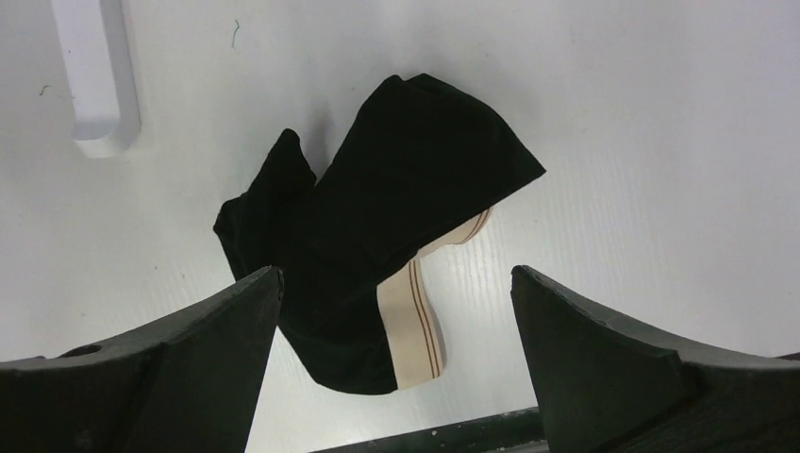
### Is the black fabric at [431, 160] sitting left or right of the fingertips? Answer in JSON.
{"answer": "right"}

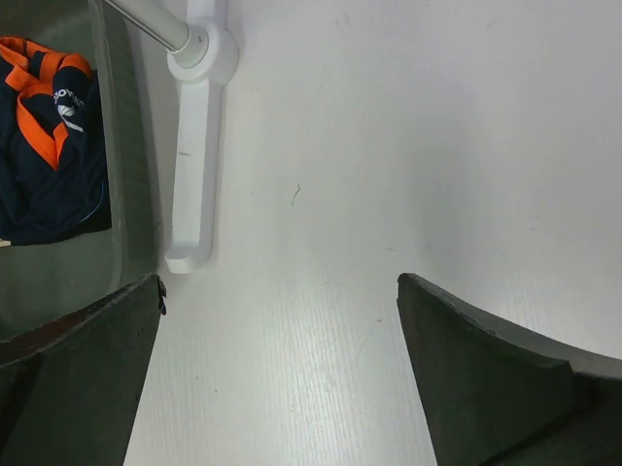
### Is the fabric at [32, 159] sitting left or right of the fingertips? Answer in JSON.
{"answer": "left"}

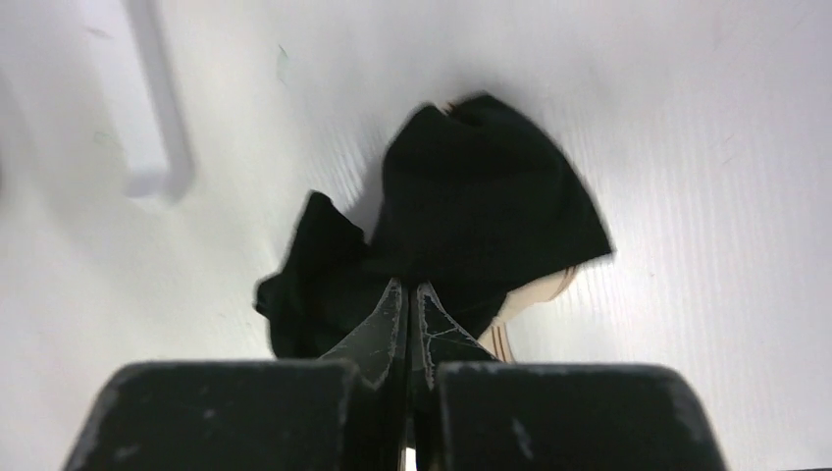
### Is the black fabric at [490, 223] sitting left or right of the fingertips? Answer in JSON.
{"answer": "right"}

